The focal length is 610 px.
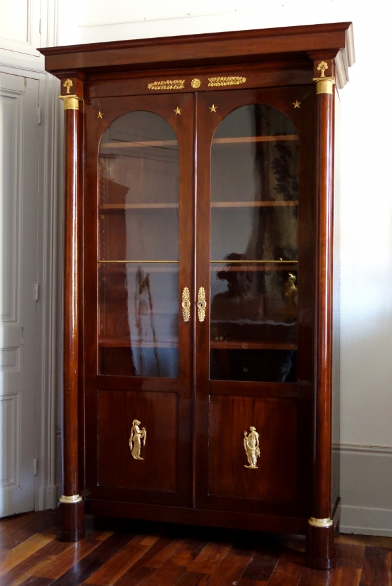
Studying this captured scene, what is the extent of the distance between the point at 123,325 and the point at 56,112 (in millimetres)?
1211

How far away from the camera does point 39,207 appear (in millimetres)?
3145

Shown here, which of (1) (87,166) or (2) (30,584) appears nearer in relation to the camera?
(2) (30,584)

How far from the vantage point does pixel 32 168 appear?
3.13 metres

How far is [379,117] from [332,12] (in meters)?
0.56

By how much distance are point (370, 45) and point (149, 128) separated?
1134mm

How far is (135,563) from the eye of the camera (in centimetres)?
248

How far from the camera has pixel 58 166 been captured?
10.4ft

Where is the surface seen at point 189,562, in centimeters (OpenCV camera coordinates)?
(-3, 109, 249)

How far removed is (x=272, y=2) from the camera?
3.01 metres

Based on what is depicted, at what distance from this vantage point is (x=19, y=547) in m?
2.63

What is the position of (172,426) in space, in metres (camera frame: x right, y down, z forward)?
(-0.10, 0.58, 2.68)

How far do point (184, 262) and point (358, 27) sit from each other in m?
1.42

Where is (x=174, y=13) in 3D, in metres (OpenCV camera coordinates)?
(-0.11, -1.43, 3.13)

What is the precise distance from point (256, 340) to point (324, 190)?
27.0 inches

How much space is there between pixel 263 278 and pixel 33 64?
5.35 ft

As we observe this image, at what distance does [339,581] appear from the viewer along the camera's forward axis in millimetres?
2334

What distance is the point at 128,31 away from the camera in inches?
126

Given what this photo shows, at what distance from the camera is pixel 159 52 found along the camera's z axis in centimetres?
257
